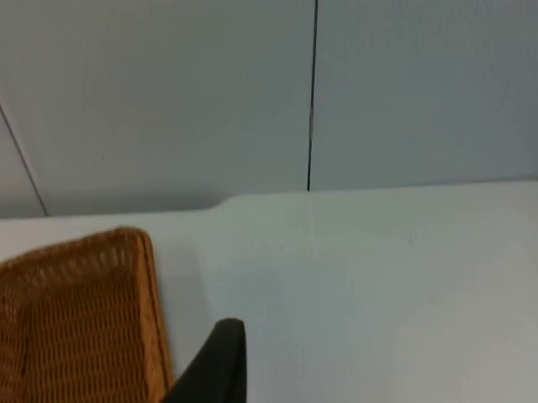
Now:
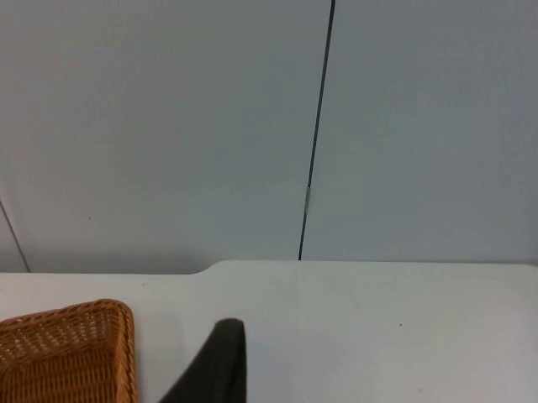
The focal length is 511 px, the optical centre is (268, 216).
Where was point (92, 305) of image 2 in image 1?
[111, 232]
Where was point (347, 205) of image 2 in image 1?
[352, 129]
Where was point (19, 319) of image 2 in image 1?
[43, 250]
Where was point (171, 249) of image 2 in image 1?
[183, 188]
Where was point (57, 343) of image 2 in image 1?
[80, 272]
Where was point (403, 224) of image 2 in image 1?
[409, 146]
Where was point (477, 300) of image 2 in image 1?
[485, 216]
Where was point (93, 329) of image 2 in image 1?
[114, 257]
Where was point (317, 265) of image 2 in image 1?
[326, 196]
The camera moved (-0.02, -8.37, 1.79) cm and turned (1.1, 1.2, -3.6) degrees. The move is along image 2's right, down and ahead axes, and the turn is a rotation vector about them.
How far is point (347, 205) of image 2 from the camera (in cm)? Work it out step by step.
In image 1: (352, 129)
Lens distortion: small
With the camera's turn undone = (352, 129) rotated by (-1.1, -1.2, 3.6) degrees = (346, 144)
Parallax in y = 144 - 205 = -61 px
Pixels from centre = 144 - 216 = -72 px
Depth = (focal length · move down - pixels from centre · move ahead) / parallax = (511 · (-8.37) - (-72) · 1.79) / (-61) = (-4277.07 - (-128.88)) / (-61) = -4148.19 / (-61) = 68.0 cm
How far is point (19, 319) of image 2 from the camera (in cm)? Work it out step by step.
In image 1: (43, 250)
Lens distortion: small
With the camera's turn undone = (43, 250) rotated by (-1.1, -1.2, 3.6) degrees = (28, 246)
Parallax in y = 246 - 319 = -73 px
Pixels from centre = 246 - 216 = 30 px
Depth = (focal length · move down - pixels from centre · move ahead) / parallax = (511 · (-8.37) - 30 · 1.79) / (-73) = (-4277.07 - 53.7) / (-73) = -4330.77 / (-73) = 59.3 cm
